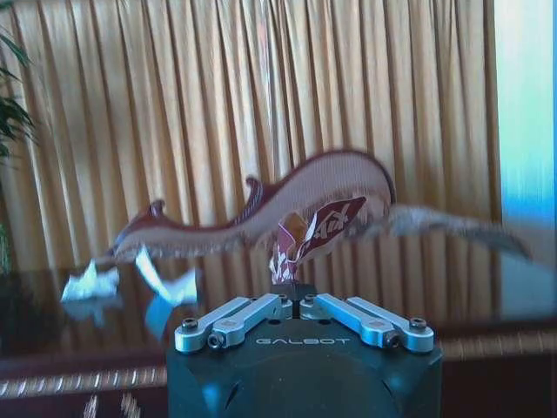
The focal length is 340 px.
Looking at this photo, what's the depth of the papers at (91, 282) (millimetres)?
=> 565 millimetres
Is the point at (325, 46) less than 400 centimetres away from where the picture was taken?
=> Yes
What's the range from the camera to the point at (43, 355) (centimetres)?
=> 39 centimetres
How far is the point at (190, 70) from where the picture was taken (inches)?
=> 95 inches
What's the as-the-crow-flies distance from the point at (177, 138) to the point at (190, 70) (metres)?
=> 0.48 metres
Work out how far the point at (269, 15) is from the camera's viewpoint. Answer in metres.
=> 2.38 metres
